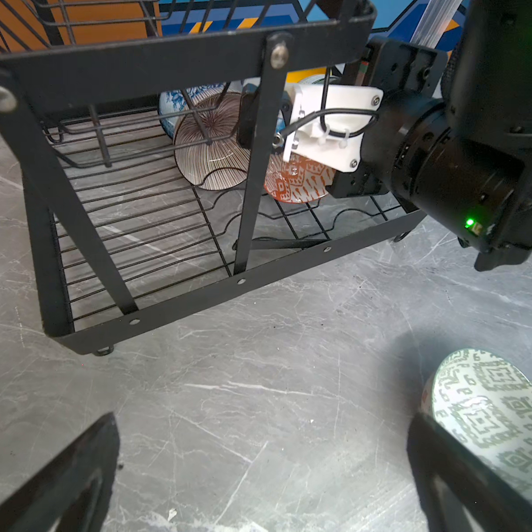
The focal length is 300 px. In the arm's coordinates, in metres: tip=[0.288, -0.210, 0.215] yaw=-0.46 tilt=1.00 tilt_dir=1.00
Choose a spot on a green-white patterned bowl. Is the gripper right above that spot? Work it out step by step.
Green-white patterned bowl: at (482, 399)
Spot straight below the gripper: (225, 442)
Error right in the image ~ 0.259 m
Error up in the image ~ 0.031 m
Image right, in the arm's axes = (cos(yaw), sin(yaw)) = (cos(-0.46), sin(-0.46)) = (0.896, -0.444)
Image up, in the arm's axes = (-sin(yaw), cos(yaw)) = (0.444, 0.896)
Move = error right * image right + error up * image up = 0.259 * (0.896, -0.444) + 0.031 * (0.444, 0.896) = (0.246, -0.087) m
Target = tip + move = (0.288, -0.210) + (0.246, -0.087) = (0.534, -0.297) m
Length of the move = sqrt(0.246**2 + (-0.087)**2) = 0.261 m
Lined up (within 0.02 m)? 0.261 >= 0.02, so no
